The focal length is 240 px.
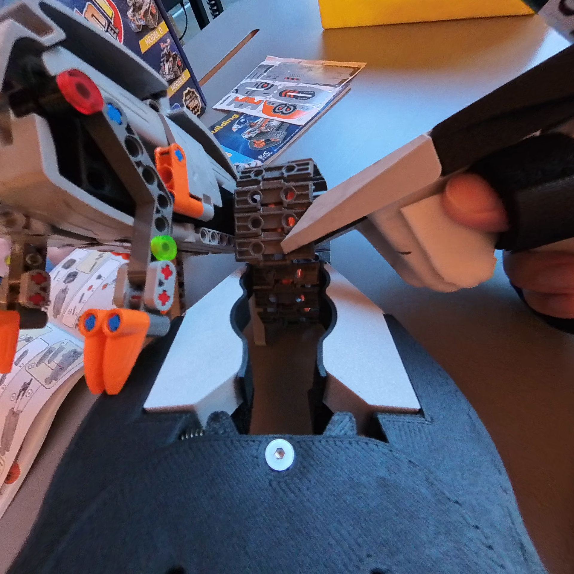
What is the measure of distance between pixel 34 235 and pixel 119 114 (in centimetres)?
4.5

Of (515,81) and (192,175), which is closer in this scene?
(515,81)

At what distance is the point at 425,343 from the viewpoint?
143 mm

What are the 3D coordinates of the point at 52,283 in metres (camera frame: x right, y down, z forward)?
(-0.232, -0.004, 0.238)

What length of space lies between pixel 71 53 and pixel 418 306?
7.08 inches

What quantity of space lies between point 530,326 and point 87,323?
0.202 m

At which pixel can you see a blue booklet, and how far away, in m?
[257, 133], 0.282 m

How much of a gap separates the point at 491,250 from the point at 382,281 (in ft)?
0.262

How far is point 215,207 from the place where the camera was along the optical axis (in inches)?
4.46

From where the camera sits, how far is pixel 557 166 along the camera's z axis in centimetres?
6.8

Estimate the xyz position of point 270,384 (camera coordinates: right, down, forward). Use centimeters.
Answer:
(-1.0, 6.2, 15.3)

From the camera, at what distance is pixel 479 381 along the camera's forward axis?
0.128 metres

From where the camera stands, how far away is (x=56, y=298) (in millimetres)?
228

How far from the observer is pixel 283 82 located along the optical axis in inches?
12.72

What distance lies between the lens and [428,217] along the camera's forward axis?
8.8 centimetres

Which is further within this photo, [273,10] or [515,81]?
[273,10]

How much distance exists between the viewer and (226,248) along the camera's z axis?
129 mm

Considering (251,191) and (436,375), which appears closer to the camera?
(436,375)
